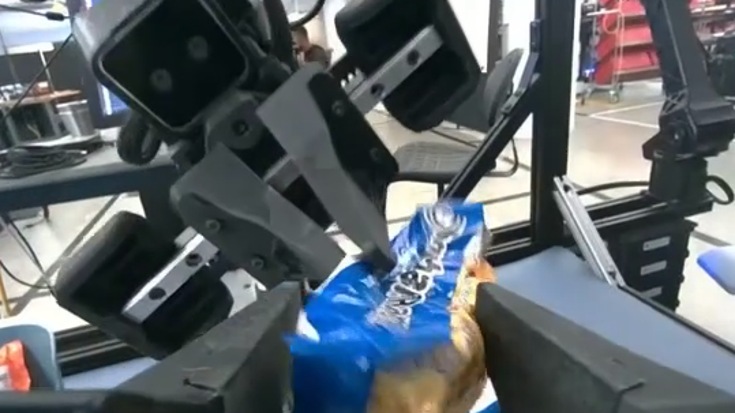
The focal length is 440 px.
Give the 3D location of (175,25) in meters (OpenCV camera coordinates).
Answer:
(-0.067, -0.063, 0.153)

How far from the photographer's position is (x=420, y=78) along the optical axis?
197 millimetres

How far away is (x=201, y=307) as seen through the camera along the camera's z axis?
186mm

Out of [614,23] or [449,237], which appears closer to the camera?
[449,237]

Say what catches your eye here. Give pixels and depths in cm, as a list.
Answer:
- packet (386,314): 9.8 cm

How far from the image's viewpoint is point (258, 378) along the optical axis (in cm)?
7.1

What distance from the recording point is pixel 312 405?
86 mm

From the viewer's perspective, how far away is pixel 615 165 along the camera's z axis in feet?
10.006

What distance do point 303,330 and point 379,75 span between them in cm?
12.1

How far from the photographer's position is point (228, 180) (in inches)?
6.01

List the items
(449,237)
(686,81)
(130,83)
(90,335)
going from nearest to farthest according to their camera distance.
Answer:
(449,237)
(130,83)
(90,335)
(686,81)

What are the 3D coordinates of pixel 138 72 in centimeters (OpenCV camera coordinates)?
(-8.1, -4.7, 15.4)

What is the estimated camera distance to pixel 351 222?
0.123 metres

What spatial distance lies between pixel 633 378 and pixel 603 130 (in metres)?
4.396

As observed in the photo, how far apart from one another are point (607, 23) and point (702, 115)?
4257mm

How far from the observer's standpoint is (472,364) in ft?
0.308

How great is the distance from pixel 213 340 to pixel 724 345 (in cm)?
49.7

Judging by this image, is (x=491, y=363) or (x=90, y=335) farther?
(x=90, y=335)
